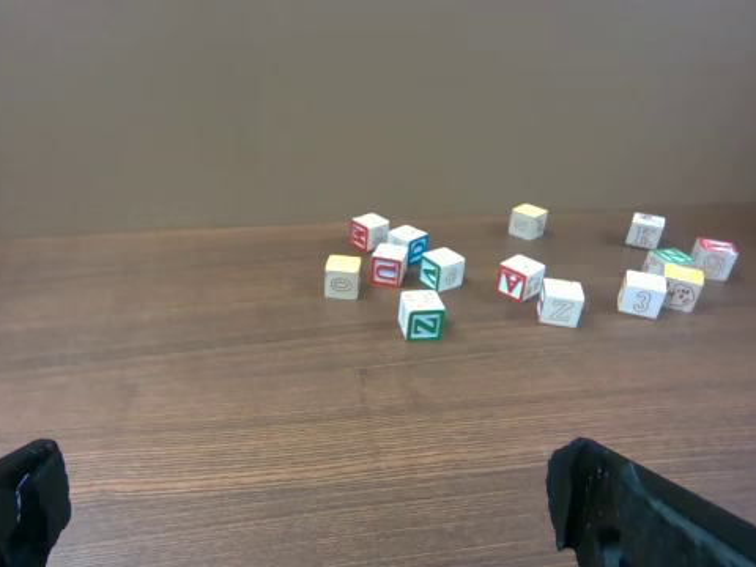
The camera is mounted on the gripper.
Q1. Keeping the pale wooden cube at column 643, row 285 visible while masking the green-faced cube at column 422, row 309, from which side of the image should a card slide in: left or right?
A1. left

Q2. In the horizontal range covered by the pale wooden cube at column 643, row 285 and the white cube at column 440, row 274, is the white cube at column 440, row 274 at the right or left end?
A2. left

